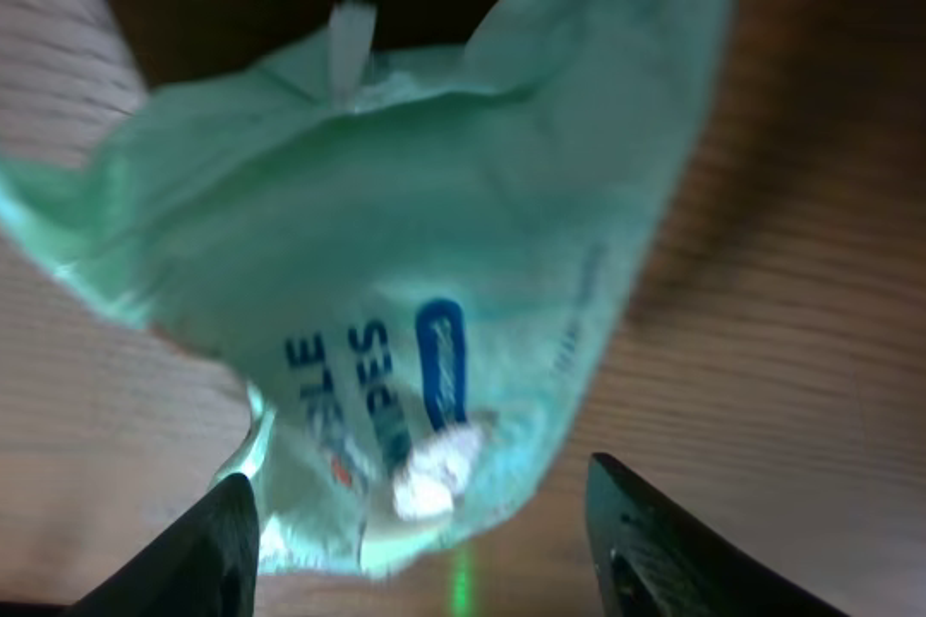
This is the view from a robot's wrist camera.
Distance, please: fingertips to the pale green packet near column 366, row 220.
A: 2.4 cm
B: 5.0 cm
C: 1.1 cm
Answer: B
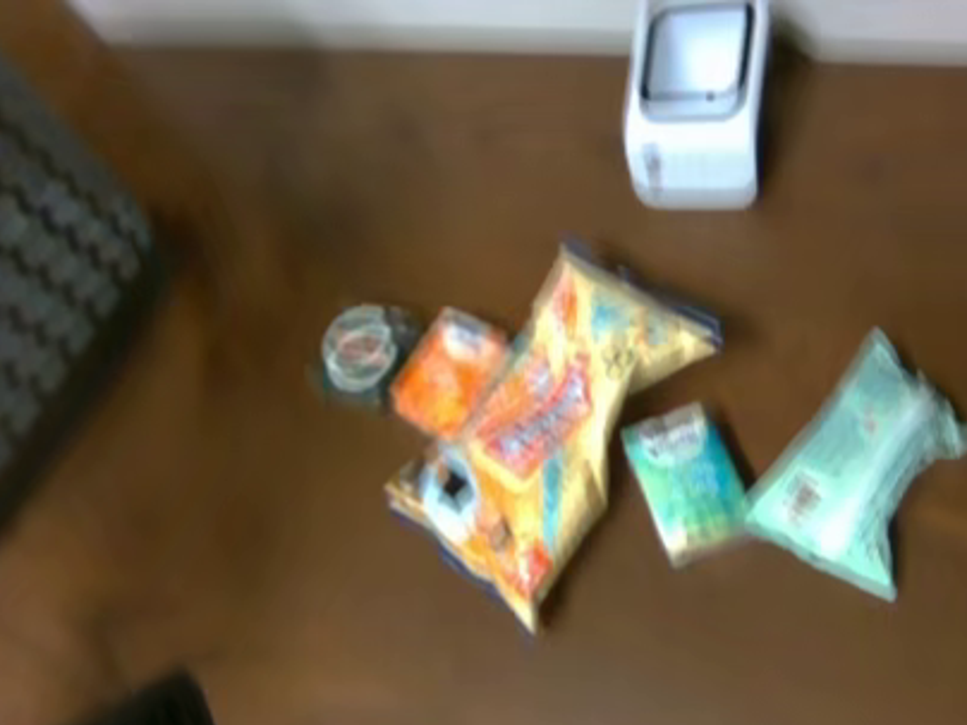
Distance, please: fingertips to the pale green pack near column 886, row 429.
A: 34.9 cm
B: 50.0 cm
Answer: A
